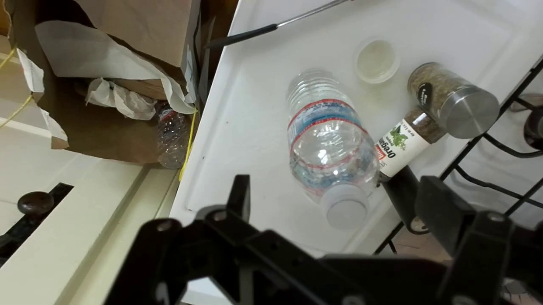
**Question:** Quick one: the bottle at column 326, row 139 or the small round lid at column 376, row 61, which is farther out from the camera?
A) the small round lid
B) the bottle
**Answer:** A) the small round lid

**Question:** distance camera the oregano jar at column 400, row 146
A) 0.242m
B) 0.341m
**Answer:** B) 0.341m

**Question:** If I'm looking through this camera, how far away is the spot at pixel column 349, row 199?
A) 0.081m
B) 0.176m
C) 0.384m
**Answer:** B) 0.176m

